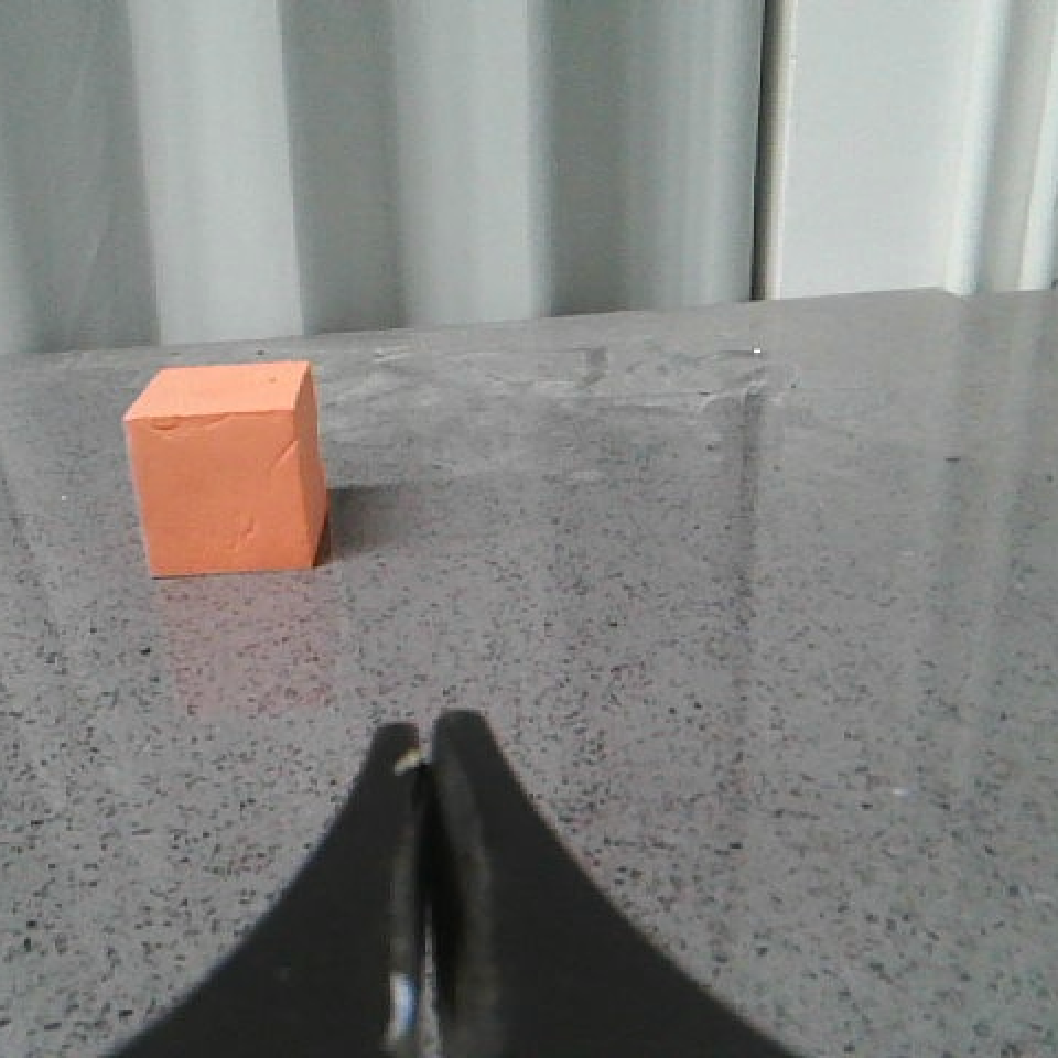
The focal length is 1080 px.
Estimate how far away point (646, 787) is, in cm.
26.7
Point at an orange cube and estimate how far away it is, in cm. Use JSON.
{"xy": [223, 439], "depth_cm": 37.7}
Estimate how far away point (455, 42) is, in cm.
66.7
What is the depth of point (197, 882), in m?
0.247
